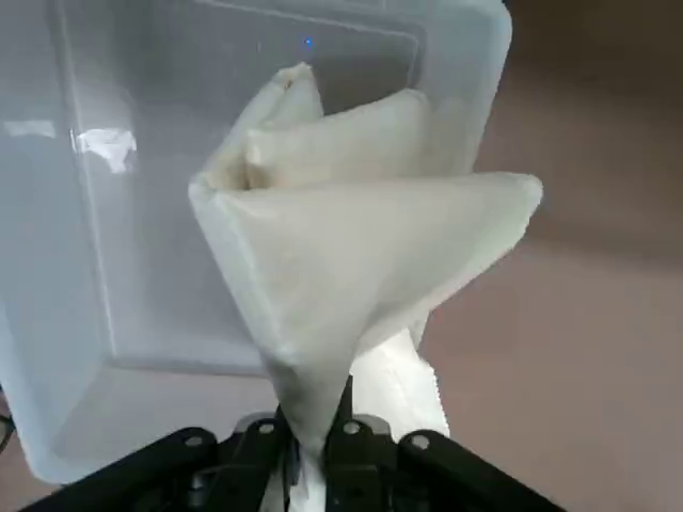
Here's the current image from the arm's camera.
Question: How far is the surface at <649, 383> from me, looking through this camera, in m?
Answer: The surface at <649, 383> sits 0.418 m from the camera.

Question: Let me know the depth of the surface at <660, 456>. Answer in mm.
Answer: The camera is separated from the surface at <660, 456> by 477 mm.

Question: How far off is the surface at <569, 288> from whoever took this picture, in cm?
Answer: The depth of the surface at <569, 288> is 35.6 cm.

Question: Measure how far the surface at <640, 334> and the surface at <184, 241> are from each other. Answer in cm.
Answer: The direct distance between the surface at <640, 334> and the surface at <184, 241> works out to 41.6 cm.

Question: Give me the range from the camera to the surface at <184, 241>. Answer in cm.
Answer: From the lens, the surface at <184, 241> is about 31.9 cm away.

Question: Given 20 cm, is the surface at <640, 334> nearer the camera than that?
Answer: no

